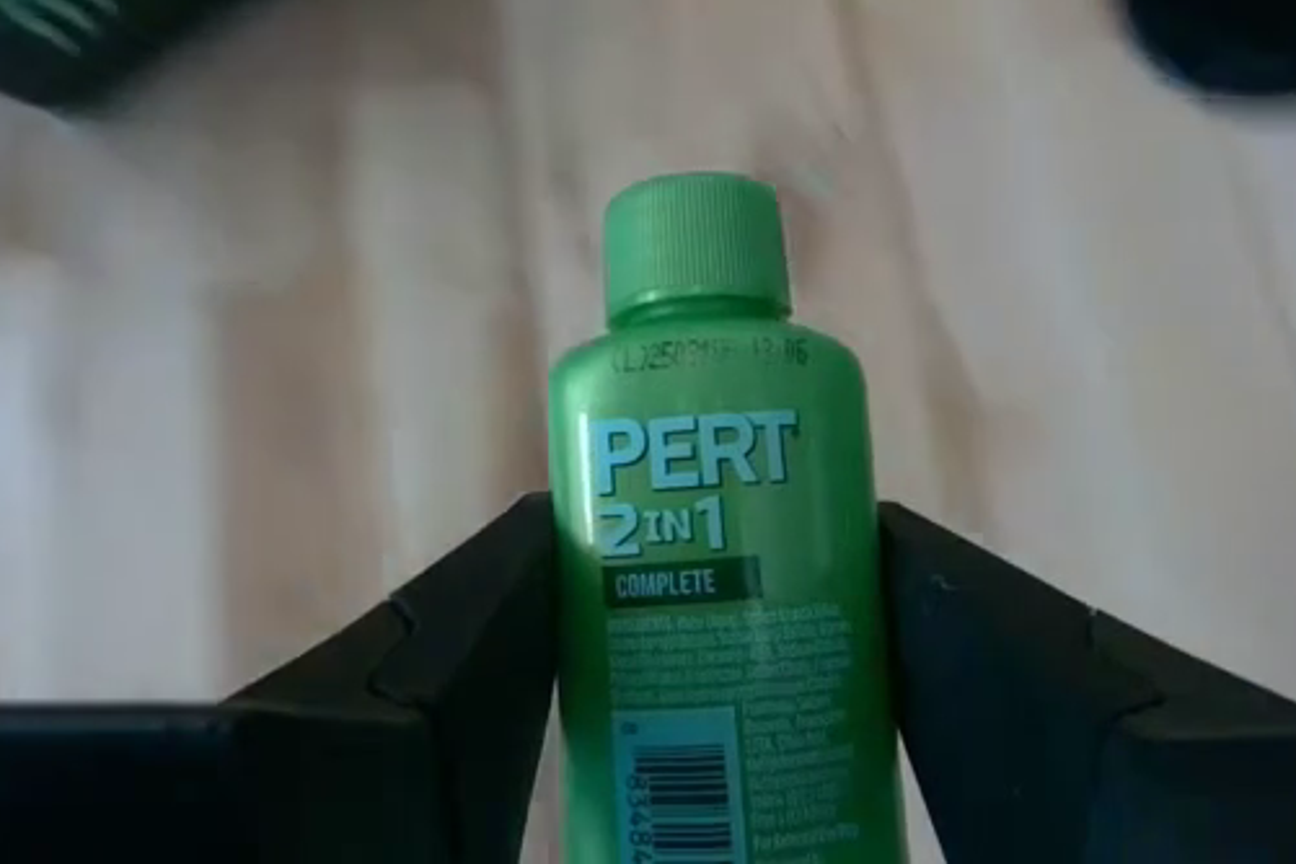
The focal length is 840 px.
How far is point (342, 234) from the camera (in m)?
0.218
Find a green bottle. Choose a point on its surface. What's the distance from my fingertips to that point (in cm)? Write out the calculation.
Where the fingertips would meet: pixel (714, 552), depth ≈ 11.0 cm
Green bottle: pixel (725, 697), depth ≈ 8.2 cm
Forward = object depth − fingertip depth = 8.2 − 11.0 = -2.8 cm
Right of the fingertips ≈ -0.1 cm
Down from the fingertips ≈ 1.0 cm
Distance = √(forward² + right² + down²) = √((-2.8)² + (-0.1)² + 1.0²) = 3.0 cm
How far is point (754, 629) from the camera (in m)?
0.083
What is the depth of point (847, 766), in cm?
8.3
